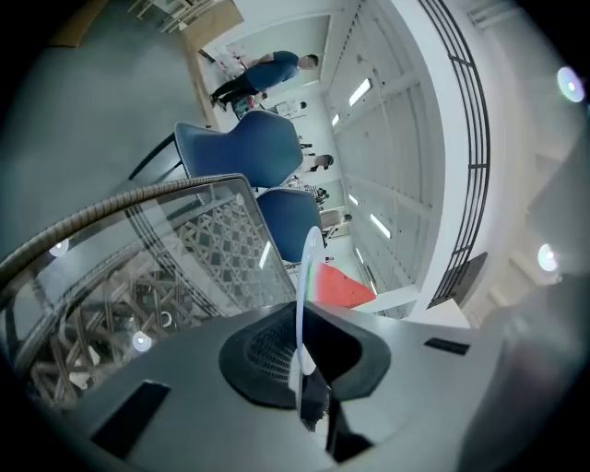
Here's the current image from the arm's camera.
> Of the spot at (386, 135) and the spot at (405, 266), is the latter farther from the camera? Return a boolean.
True
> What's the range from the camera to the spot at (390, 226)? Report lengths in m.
Roughly 3.01 m.
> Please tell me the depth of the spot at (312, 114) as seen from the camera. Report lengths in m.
The spot at (312, 114) sits about 4.17 m away.
